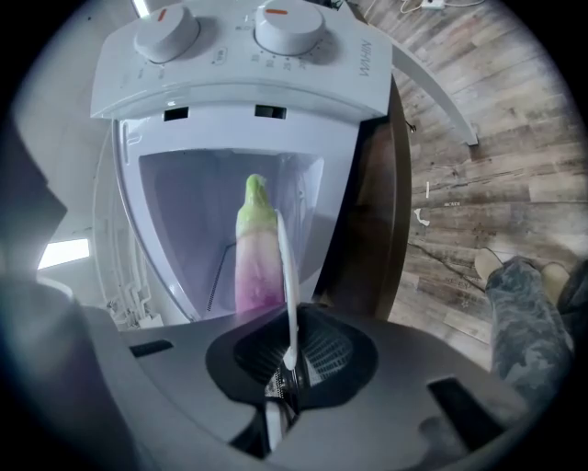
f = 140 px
Question: Which has the larger depth value, the point at (187, 232) or the point at (296, 339)?
Answer: the point at (187, 232)

Question: What's the distance to the point at (408, 189) from the camera position? No need to be exact.
Answer: approximately 10 cm

Question: Along the viewing direction, how far away is the point at (295, 116)? No need to be exact.
Answer: approximately 9 cm

Question: Need depth of the point at (299, 113) from the camera. No need to be exact.
Answer: approximately 9 cm

Question: Straight-line distance, the point at (296, 339) to the point at (187, 232)? No need to be exact.
Answer: approximately 22 cm

Question: In this picture, how far from the camera is the point at (401, 238)? No need to be exact.
Answer: approximately 11 cm

Question: What's the distance to the point at (352, 137) from the camera position? No need to be exact.
Answer: approximately 11 cm

